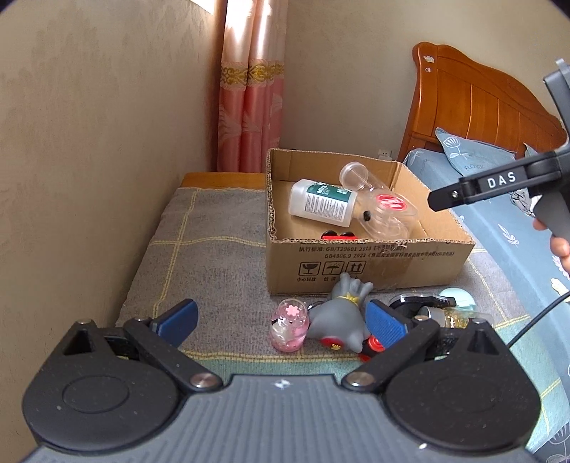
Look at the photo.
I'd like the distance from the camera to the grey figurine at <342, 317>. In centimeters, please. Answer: 21.5 cm
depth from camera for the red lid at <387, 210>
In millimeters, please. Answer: 326 mm
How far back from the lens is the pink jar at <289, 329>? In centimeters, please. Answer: 20.8 cm
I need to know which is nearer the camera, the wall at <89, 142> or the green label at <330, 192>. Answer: the wall
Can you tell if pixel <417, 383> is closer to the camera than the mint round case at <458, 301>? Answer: yes
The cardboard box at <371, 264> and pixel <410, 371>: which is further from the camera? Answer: the cardboard box at <371, 264>
